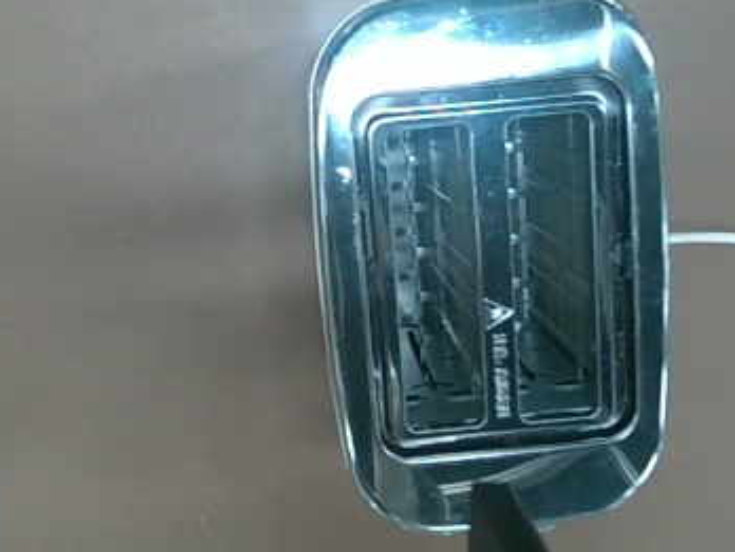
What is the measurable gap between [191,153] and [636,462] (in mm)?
318

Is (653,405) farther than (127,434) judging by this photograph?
No

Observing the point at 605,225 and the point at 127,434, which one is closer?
the point at 605,225

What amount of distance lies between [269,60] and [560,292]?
23.8 centimetres

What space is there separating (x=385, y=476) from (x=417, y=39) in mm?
198

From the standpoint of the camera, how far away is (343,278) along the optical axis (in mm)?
366

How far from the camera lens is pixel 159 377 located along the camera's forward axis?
0.56 m

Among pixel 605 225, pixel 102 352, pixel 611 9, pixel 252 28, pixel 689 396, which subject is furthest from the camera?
pixel 689 396

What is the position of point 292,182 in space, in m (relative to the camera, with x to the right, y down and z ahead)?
(-0.050, -0.062, 0.537)

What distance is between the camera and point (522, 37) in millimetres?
345

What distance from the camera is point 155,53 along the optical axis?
0.51 metres

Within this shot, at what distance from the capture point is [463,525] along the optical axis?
39.7cm

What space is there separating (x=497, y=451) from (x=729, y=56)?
0.32 metres

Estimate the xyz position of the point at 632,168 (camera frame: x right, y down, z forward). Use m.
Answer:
(0.114, -0.047, 0.364)

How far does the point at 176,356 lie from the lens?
0.56 metres

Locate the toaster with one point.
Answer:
(497, 254)

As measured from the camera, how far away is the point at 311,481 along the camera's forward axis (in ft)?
1.92

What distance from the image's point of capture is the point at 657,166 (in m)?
0.37
